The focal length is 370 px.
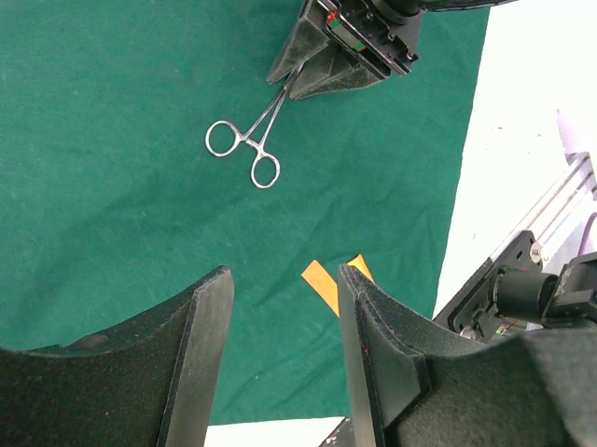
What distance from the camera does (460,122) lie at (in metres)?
0.422

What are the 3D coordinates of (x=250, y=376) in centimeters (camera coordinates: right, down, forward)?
(-4.2, 12.0, 29.4)

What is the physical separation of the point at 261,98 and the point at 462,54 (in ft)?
0.888

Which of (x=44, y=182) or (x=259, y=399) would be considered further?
(x=259, y=399)

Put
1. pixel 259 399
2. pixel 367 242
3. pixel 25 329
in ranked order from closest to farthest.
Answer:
pixel 25 329 → pixel 259 399 → pixel 367 242

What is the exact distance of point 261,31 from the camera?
0.952ft

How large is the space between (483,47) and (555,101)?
0.641 ft

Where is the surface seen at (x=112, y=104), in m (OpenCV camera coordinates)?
(-0.124, -0.081, 0.237)

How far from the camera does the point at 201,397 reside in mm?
99

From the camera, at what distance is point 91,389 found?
49mm

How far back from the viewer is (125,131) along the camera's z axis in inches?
9.52

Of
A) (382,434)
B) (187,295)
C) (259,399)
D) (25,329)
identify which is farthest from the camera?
(259,399)

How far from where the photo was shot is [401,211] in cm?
37.7

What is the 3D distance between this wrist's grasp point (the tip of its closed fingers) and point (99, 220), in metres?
0.153

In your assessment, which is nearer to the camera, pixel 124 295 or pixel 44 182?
pixel 44 182

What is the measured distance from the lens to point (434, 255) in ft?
1.328

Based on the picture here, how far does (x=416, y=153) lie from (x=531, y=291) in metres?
0.212

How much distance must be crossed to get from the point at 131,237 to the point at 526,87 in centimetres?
53.7

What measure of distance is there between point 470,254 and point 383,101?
220 millimetres

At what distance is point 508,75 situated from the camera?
1.560 feet

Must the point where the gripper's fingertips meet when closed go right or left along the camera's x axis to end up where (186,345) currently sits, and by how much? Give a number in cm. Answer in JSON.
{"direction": "left", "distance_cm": 2.0}

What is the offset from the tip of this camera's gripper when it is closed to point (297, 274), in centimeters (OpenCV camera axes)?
(0.3, 2.1, 16.5)

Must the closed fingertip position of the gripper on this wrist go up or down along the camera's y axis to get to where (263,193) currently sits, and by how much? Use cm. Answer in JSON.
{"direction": "up", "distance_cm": 4.7}

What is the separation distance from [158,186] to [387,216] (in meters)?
0.219

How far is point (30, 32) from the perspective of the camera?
0.214 metres

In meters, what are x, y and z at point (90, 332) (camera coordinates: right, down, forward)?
(-0.137, 0.068, 0.234)
